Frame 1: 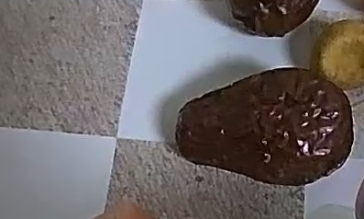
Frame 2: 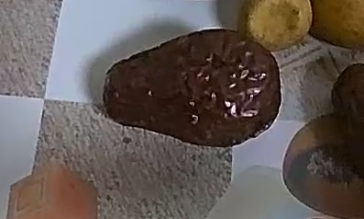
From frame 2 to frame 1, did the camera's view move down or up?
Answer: Up.
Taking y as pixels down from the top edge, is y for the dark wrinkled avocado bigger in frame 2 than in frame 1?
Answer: No.
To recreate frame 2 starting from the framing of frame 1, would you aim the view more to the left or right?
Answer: Right.
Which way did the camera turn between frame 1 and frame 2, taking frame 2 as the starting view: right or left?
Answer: Left.
